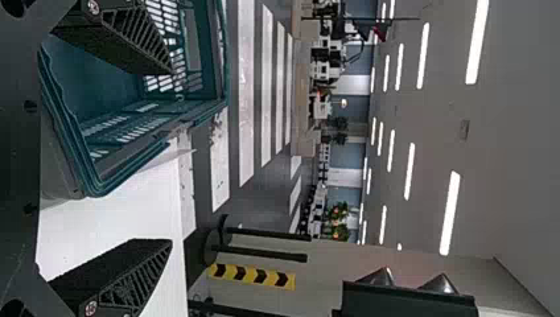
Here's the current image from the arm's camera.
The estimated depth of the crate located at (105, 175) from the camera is 23.2 cm.
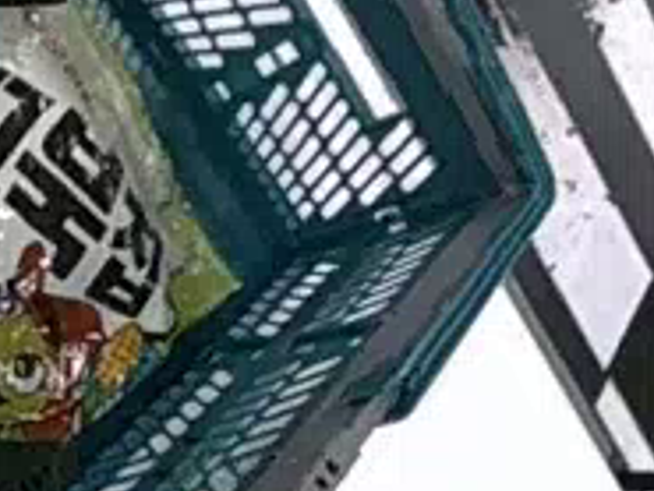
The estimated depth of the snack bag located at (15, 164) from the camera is 26.7 cm.
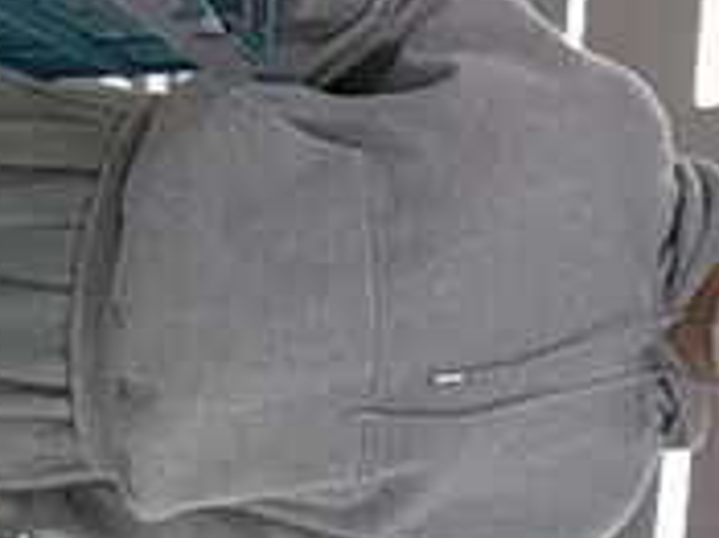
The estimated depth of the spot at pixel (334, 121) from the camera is 68.8 cm.
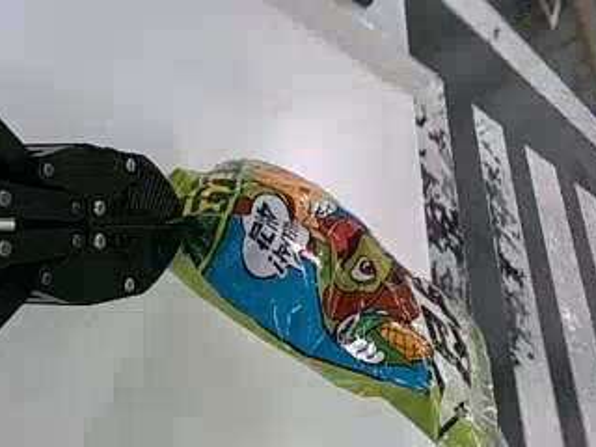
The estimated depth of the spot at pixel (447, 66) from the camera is 256.9 cm.
